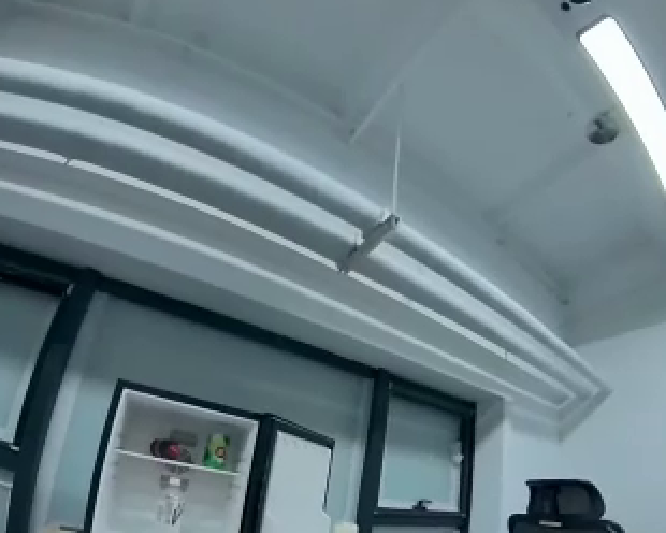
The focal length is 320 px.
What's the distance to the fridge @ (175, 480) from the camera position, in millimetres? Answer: That's 707 millimetres.
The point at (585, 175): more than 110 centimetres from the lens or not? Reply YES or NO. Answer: YES
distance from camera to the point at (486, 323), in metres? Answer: About 1.671 metres from the camera.
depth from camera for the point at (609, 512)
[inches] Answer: Maybe 56.1 inches.
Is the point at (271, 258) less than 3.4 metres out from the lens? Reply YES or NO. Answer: YES
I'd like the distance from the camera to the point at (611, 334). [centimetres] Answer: Its depth is about 228.3 centimetres.
